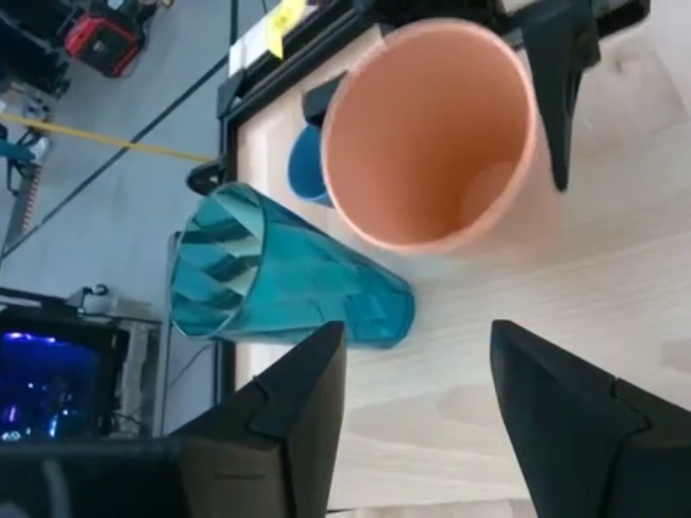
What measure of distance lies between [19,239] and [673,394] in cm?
544.7

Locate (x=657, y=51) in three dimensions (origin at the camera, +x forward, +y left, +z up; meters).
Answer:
(0.324, -0.228, 0.152)

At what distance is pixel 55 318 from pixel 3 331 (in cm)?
19.5

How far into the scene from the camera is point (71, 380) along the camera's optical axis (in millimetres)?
2101

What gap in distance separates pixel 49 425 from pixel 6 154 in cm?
355.5

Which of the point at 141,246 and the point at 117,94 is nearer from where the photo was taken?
the point at 141,246

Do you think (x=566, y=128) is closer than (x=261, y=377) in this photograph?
No

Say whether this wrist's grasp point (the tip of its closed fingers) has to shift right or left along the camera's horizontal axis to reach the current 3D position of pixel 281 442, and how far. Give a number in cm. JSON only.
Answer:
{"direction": "left", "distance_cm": 2.6}

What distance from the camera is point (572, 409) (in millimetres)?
68

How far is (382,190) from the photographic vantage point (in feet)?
0.66

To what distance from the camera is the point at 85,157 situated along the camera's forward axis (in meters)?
4.01

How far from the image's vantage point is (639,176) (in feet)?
0.88

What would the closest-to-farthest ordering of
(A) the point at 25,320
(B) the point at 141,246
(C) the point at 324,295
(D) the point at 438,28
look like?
(D) the point at 438,28 < (C) the point at 324,295 < (A) the point at 25,320 < (B) the point at 141,246

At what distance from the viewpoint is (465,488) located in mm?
289

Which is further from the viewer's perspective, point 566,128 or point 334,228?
point 334,228

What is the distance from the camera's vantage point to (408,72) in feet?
0.58

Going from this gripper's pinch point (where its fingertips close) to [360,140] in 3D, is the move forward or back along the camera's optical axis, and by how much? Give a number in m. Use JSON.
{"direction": "forward", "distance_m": 0.079}

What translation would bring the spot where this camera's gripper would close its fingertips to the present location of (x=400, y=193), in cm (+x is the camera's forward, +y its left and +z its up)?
(10.5, -0.8, 5.0)

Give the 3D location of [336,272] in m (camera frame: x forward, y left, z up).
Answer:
(0.282, 0.005, -0.008)

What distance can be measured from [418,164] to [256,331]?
0.12m

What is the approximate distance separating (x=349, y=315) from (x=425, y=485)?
0.418ft

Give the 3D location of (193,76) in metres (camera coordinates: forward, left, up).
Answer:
(3.033, 0.957, 1.156)

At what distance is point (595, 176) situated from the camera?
0.29 metres

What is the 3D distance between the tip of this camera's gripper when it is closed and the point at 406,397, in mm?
243

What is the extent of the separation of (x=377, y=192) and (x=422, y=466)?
20.9 centimetres

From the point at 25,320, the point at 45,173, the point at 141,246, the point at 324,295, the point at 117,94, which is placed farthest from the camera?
the point at 45,173

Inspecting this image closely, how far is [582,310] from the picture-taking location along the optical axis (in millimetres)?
271
